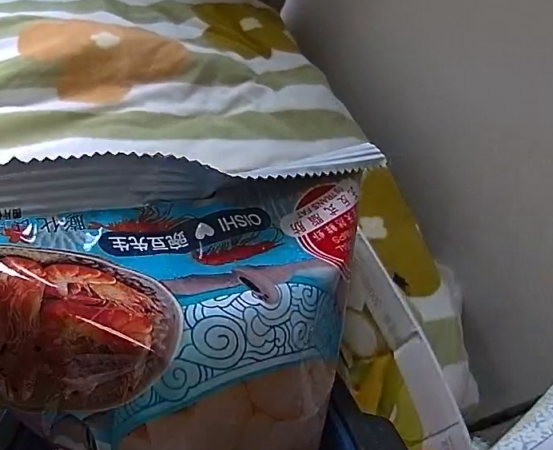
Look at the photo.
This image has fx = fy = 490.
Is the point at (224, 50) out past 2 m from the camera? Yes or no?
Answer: No.
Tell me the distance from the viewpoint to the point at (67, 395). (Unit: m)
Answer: It's 0.069 m away.
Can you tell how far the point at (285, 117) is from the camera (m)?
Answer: 0.874 m or so.
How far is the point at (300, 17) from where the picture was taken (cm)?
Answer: Maybe 121.8 cm.
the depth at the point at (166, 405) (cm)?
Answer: The camera is 7.1 cm from the point at (166, 405).
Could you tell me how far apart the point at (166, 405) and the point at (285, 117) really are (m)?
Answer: I get 0.833 m.
